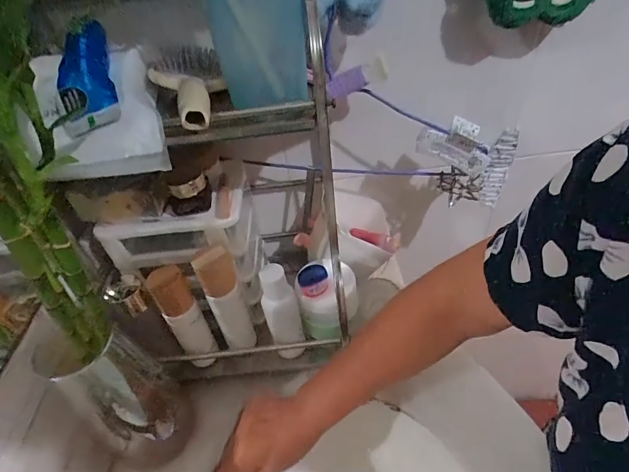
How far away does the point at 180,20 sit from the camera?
37.0 centimetres

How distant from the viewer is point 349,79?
0.409 meters

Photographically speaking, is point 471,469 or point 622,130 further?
point 471,469

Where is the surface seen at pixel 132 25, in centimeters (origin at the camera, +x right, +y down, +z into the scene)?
(-18.7, -21.7, 38.9)

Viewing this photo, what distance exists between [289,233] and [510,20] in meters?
0.402

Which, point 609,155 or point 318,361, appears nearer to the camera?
point 609,155

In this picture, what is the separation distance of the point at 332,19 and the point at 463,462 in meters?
0.524

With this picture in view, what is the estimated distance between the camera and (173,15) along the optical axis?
0.370m

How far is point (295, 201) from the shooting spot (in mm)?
582

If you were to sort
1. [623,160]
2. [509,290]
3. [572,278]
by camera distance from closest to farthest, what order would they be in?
1. [623,160]
2. [572,278]
3. [509,290]

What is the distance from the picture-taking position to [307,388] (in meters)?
0.446

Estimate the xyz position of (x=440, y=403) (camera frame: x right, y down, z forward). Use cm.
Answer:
(16.1, 21.3, 48.3)

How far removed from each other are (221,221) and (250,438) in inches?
9.66

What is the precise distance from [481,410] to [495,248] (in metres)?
0.272

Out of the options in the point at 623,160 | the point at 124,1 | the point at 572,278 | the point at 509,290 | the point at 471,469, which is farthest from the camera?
the point at 471,469

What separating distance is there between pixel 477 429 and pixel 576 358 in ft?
0.858

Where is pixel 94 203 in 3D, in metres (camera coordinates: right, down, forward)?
(-0.247, -0.036, 0.425)

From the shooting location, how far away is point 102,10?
15.11 inches

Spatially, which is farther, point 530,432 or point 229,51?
point 530,432

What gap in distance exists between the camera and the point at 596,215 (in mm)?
217

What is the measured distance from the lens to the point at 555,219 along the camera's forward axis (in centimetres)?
24.0

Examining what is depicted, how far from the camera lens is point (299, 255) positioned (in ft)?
2.252
